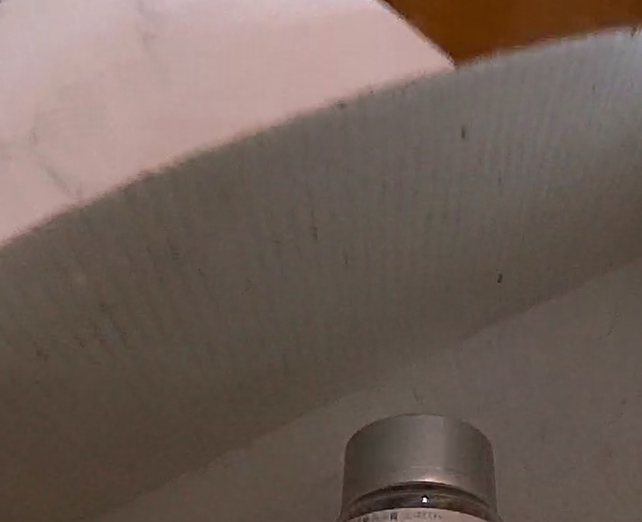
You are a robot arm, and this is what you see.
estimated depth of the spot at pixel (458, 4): 167.2 cm
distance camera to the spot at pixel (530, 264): 21.0 cm
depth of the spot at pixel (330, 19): 33.9 cm
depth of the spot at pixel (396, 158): 15.6 cm
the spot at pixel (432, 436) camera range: 14.3 cm
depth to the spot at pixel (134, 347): 15.6 cm
